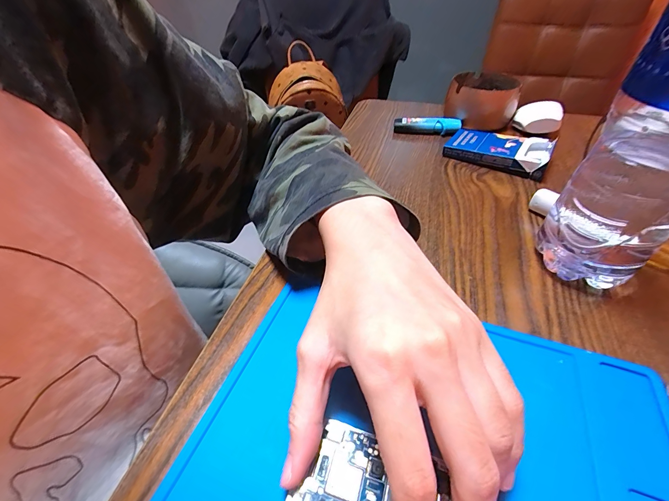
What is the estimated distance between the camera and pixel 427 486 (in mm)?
105

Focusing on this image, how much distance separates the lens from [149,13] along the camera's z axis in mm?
198

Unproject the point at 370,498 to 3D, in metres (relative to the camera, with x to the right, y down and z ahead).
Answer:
(0.015, 0.107, 0.138)

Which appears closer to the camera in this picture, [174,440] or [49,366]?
[174,440]

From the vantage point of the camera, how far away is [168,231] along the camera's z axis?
0.935ft

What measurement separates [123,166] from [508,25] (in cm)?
128.1

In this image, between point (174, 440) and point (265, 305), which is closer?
point (174, 440)

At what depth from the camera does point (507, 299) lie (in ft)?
0.73

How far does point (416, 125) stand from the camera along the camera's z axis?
409 millimetres

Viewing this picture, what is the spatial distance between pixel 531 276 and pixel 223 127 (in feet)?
0.85

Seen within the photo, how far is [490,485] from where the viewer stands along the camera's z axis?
10.6 centimetres

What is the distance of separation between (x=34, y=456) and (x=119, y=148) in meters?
0.21

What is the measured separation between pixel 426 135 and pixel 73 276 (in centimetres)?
38.6

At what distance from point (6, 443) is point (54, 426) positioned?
0.03m

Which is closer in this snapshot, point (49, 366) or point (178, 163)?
point (49, 366)

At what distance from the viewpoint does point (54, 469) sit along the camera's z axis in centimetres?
22.3

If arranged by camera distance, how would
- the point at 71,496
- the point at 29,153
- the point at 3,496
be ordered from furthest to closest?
the point at 71,496 > the point at 3,496 > the point at 29,153

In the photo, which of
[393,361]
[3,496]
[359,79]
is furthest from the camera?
[359,79]

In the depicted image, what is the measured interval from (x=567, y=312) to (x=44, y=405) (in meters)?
0.35

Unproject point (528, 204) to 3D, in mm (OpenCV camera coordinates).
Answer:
(179, -43, 294)

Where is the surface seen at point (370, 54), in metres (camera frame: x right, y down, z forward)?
(0.124, -0.664, 1.079)

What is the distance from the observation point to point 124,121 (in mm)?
206

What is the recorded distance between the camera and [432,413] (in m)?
0.12
